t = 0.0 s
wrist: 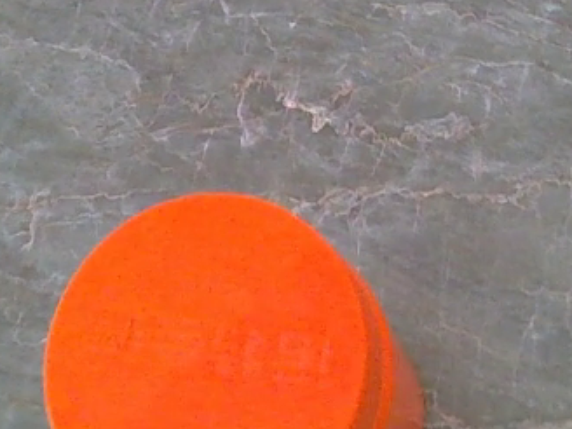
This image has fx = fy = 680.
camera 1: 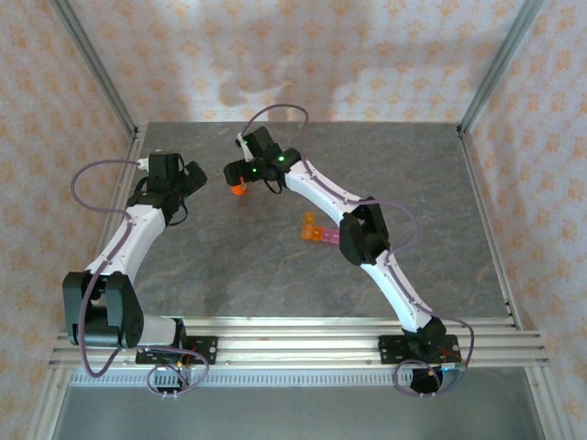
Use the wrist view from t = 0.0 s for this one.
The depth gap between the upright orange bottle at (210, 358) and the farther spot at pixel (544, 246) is 10 centimeters.
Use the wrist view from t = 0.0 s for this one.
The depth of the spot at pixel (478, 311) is 20 centimeters.
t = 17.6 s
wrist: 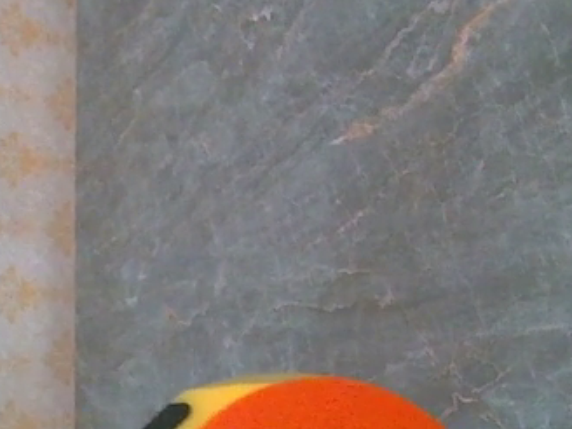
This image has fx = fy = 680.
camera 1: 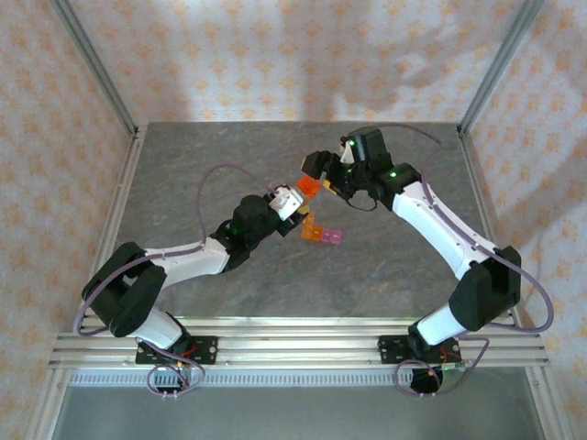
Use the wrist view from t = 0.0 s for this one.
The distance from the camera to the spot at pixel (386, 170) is 22 centimeters.
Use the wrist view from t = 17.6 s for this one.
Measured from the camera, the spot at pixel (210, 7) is 52 centimeters away.
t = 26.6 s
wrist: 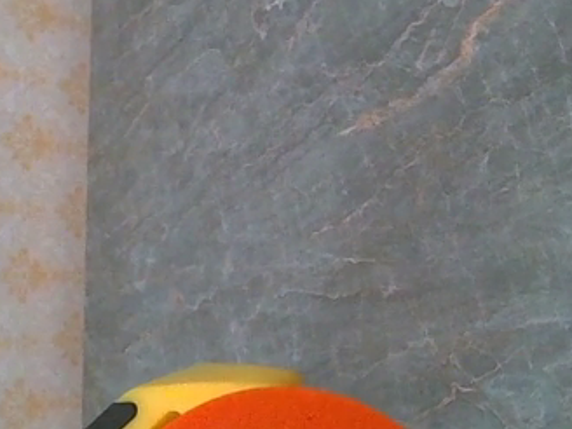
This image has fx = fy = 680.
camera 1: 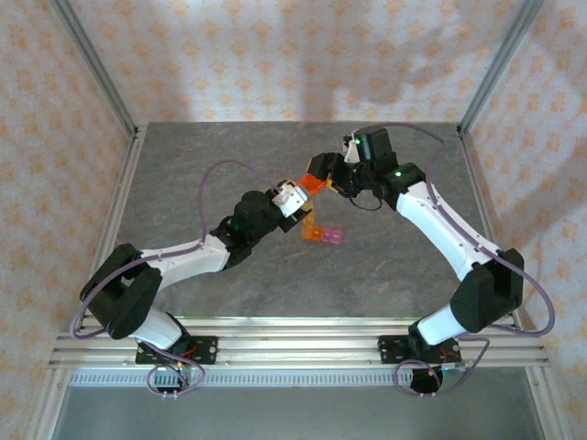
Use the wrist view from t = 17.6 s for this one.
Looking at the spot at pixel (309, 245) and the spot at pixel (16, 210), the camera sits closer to the spot at pixel (309, 245).
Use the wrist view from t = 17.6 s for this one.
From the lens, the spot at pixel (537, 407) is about 31 centimeters away.
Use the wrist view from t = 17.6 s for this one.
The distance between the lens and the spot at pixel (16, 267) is 72 centimeters.
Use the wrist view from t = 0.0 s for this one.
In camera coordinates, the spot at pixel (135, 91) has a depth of 26 centimeters.
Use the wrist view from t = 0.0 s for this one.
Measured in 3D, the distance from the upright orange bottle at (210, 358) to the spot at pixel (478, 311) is 12 centimeters.
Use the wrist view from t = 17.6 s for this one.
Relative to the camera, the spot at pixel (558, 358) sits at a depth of 31 centimeters.
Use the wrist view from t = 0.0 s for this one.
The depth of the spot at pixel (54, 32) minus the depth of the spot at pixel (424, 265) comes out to 7 centimeters.
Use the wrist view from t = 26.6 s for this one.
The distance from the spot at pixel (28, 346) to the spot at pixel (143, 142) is 28 centimeters.
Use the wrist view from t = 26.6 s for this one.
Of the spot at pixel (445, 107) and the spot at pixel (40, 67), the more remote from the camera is the spot at pixel (40, 67).
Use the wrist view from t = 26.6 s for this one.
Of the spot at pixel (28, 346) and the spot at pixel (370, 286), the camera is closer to the spot at pixel (370, 286).
